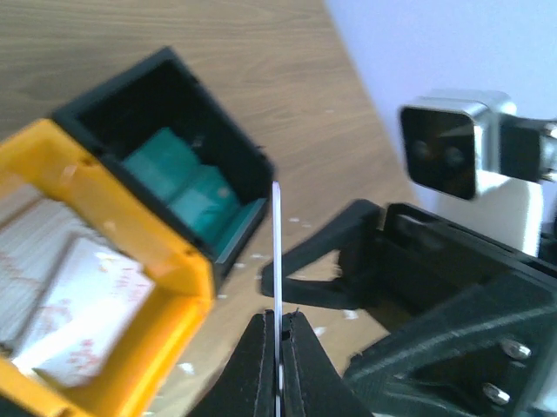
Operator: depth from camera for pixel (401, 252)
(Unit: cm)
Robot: 18.7
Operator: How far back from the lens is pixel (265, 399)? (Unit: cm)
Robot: 6.0
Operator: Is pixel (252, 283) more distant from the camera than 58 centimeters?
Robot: No
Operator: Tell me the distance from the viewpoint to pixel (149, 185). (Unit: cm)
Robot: 30.0
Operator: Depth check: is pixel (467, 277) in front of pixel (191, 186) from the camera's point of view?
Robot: Yes
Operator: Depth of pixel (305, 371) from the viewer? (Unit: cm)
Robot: 6.0
